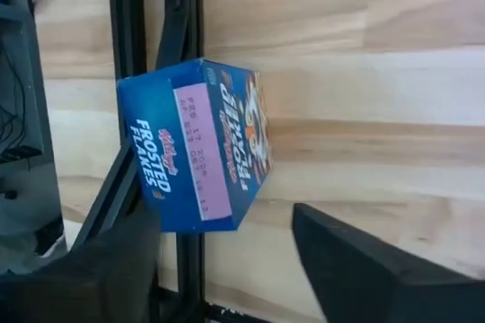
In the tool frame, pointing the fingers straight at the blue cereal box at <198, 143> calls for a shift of 1cm to the left and 2cm up.
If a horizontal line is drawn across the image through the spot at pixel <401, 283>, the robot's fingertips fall above it.
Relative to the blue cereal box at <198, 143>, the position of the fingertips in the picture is lower.
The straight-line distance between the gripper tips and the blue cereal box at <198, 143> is 3cm.
